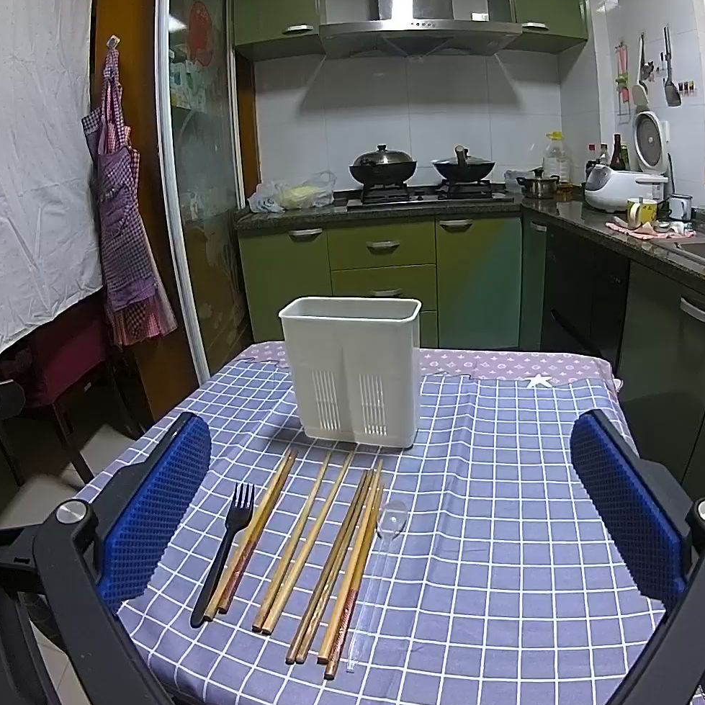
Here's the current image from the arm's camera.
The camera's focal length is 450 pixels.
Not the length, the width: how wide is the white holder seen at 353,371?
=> ~0.143 m
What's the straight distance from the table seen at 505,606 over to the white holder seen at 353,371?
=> ~0.276 m
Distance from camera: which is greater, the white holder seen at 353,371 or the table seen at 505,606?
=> the white holder
